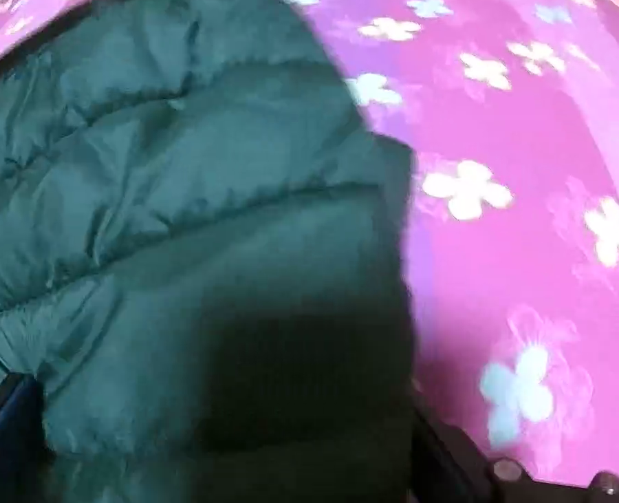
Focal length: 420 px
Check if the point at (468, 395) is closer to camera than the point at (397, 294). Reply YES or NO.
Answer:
NO
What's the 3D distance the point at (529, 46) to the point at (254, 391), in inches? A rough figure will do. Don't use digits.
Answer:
thirteen inches
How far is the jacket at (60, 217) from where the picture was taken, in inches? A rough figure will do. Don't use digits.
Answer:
four inches
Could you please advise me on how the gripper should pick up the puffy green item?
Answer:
Pinch a fold of the soft fabric gently and lift slowly so it doesn't snag or tear.
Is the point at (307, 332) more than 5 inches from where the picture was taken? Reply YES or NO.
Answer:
NO
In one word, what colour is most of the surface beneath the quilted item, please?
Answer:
Pink
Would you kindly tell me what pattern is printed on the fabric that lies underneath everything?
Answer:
Pale four-petalled flowers
